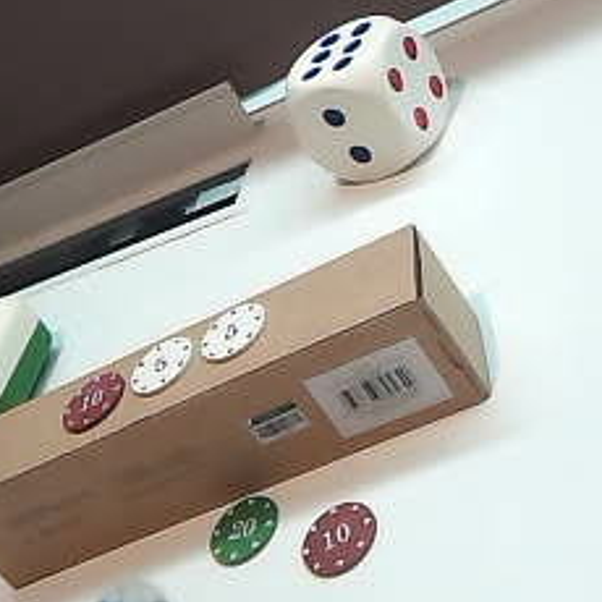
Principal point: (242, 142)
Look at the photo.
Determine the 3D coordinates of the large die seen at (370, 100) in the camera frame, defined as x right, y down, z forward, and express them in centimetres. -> (8.0, -2.7, 74.8)
